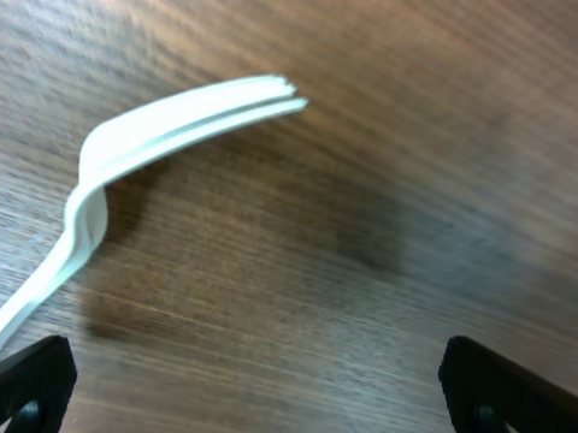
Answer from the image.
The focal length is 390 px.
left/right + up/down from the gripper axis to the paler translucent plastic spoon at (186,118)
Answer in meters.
0.016 meters left; 0.054 meters up.
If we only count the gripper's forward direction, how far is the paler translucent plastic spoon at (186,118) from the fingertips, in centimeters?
1.7 centimeters.
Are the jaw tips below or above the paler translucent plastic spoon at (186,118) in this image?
Below.
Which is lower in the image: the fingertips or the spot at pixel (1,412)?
The spot at pixel (1,412).
